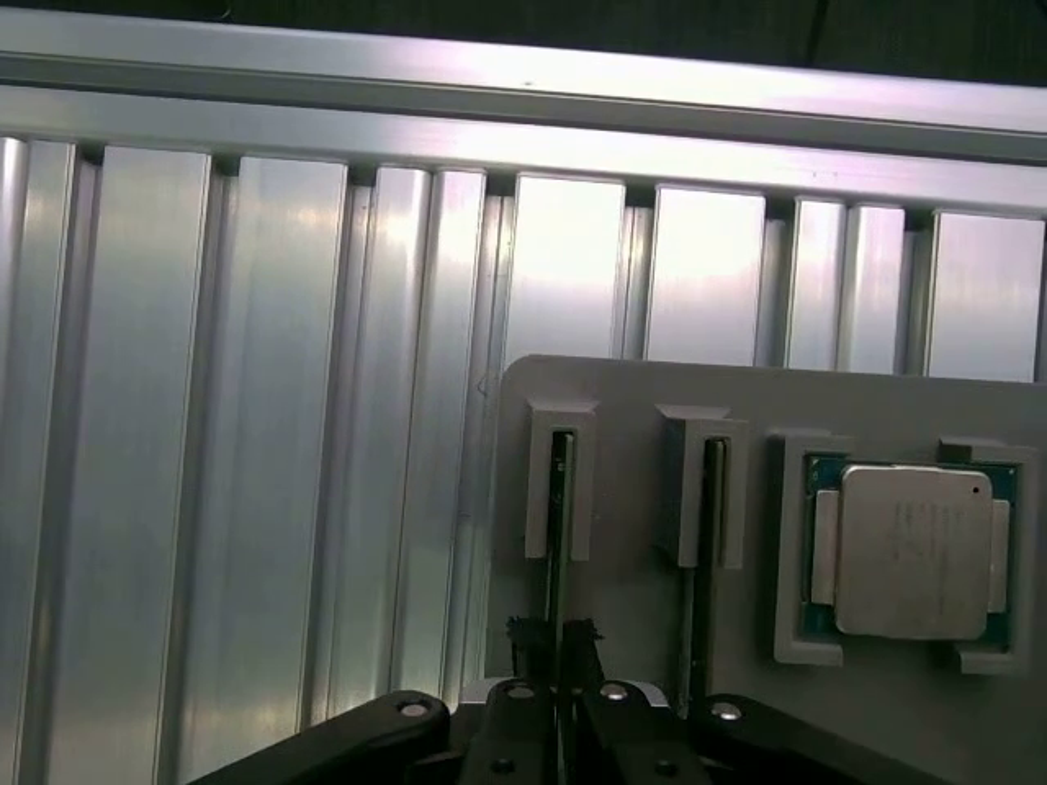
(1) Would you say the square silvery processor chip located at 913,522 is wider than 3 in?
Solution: nope
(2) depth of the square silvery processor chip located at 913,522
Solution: 15.8 cm
